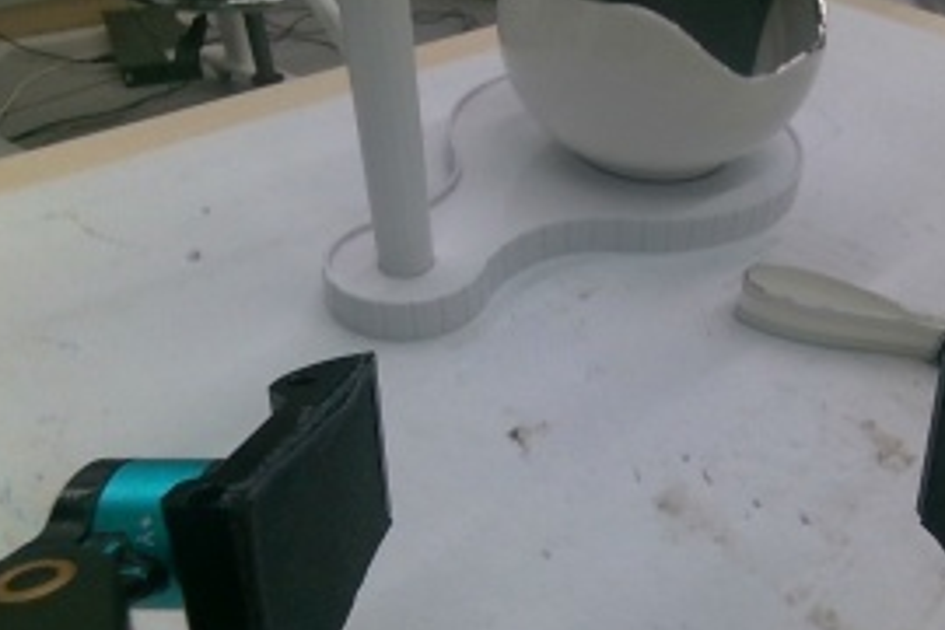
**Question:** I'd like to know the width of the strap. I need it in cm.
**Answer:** 2.3 centimetres

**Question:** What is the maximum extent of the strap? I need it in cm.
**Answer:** 7.1 centimetres

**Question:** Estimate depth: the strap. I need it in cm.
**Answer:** 26.9 centimetres

